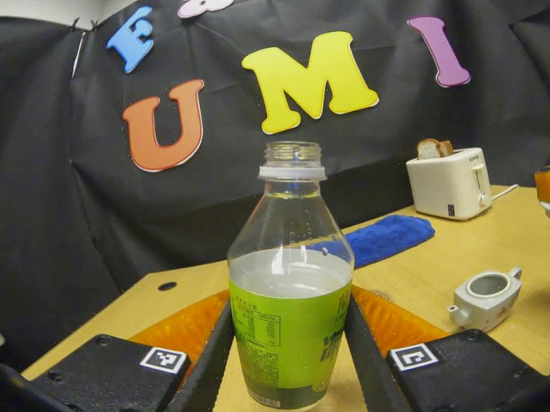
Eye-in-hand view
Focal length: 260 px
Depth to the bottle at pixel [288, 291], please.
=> Close to 94 millimetres.
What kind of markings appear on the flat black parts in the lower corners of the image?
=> Square black-and-white fiducial-style markers
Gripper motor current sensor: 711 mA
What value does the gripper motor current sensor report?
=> The gripper motor current sensor reports 711 mA.
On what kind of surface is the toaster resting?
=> The toaster is resting on a light wood-coloured tabletop.
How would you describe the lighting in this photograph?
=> The scene is well lit, with most objects clearly visible.
